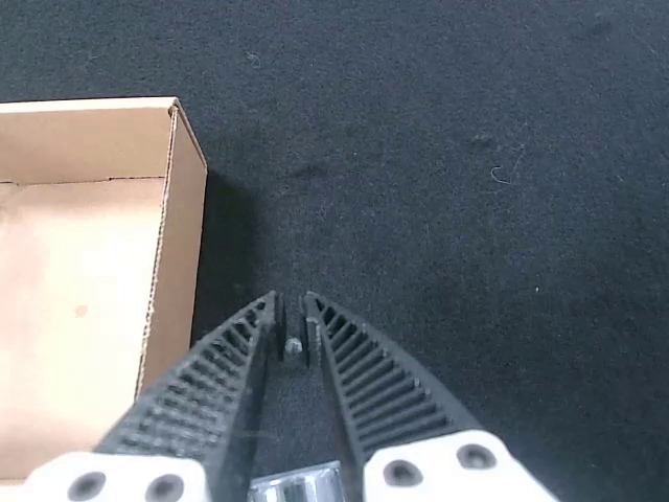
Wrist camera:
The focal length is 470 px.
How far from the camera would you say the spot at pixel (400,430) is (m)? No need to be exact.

0.09

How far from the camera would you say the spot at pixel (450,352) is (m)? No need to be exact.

0.20

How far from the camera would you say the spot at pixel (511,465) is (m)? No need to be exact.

0.08

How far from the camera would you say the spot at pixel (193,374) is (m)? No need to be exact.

0.10

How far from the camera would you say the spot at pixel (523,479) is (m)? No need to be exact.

0.07

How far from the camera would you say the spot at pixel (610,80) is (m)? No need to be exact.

0.26

